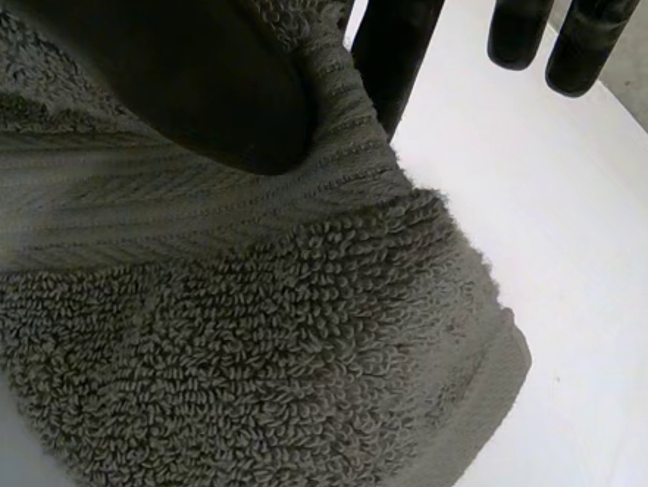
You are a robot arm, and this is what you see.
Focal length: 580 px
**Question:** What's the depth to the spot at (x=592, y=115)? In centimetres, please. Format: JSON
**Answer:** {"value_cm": 52.8}

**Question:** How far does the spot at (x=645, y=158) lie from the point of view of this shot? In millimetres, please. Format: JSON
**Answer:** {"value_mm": 552}

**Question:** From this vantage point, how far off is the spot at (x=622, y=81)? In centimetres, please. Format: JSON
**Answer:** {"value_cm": 60.4}

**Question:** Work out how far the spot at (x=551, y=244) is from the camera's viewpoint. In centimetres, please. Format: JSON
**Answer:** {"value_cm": 34.5}

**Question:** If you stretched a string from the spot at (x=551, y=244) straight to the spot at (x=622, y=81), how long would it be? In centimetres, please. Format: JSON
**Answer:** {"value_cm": 36.3}

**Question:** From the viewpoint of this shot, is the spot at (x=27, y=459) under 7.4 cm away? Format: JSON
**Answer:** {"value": false}

